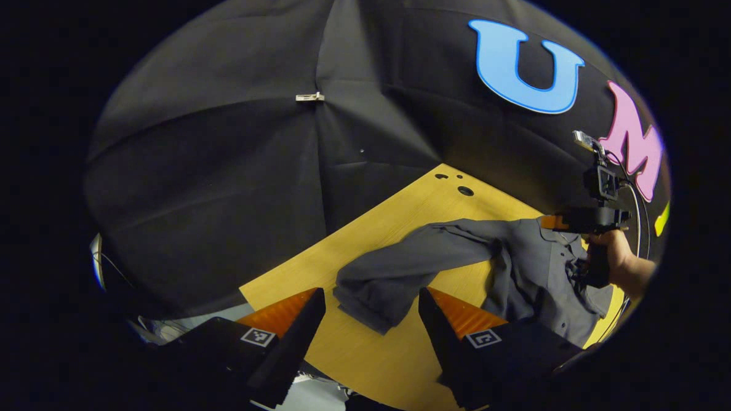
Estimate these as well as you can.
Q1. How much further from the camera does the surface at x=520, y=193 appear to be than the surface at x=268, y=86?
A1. My estimate is 8.4 cm.

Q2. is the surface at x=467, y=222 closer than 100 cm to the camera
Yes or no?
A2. yes

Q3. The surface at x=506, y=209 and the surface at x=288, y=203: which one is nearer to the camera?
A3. Should be the surface at x=506, y=209.

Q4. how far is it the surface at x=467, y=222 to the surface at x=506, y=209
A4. It's about 22.2 cm.

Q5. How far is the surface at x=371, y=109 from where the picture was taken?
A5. Roughly 61.7 cm.

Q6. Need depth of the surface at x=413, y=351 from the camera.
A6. Maybe 19.1 cm.

